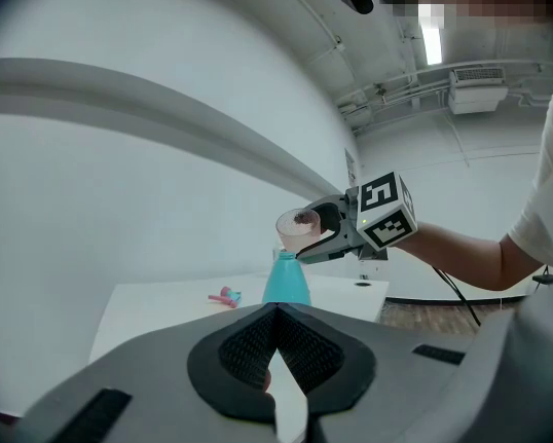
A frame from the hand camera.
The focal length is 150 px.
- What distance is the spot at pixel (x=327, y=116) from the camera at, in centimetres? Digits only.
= 159
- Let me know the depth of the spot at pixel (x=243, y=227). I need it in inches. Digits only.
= 32
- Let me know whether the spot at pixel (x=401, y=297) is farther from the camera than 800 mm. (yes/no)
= Yes
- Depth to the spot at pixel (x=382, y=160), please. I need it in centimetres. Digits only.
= 228
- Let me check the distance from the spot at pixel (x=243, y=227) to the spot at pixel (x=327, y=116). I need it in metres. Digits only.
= 1.67
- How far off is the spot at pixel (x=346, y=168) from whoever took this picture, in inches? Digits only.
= 72
